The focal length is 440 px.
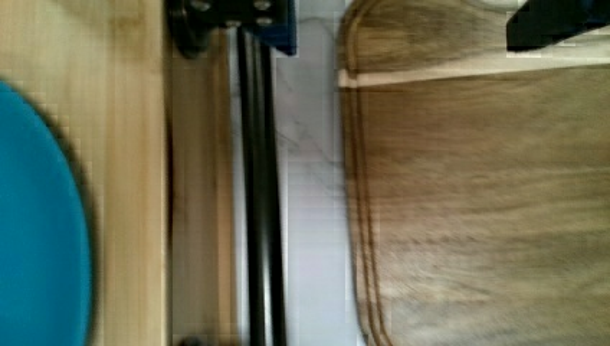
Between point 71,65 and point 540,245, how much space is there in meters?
0.312

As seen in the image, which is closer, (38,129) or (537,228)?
(38,129)

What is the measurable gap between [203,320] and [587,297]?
250 millimetres

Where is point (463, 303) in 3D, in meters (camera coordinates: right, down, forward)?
(0.103, 0.091, 0.301)

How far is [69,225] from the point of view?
8.04 inches

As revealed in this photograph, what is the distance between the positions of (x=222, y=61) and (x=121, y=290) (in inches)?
7.78

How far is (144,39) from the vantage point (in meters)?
0.241

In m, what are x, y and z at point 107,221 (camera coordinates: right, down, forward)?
(-0.102, 0.026, 0.221)

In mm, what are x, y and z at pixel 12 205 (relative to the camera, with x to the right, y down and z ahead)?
(-151, 19, 224)

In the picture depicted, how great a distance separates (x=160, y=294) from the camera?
21.1 centimetres

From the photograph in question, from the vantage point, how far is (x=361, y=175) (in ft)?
1.074

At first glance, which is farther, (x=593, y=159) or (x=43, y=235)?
(x=593, y=159)

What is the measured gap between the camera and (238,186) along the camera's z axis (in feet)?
1.148

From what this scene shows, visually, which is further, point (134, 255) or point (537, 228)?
point (537, 228)

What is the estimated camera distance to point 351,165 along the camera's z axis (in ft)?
1.080

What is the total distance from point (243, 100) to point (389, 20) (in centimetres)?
14.6

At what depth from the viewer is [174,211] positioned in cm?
24.5

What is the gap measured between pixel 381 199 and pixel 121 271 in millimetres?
180

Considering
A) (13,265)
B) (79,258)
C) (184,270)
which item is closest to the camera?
(79,258)

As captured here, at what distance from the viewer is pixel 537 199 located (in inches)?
12.15

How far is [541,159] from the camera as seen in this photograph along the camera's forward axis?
313 millimetres

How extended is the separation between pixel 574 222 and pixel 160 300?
0.268m

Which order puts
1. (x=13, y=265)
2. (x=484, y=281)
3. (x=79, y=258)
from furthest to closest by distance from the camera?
(x=484, y=281)
(x=13, y=265)
(x=79, y=258)
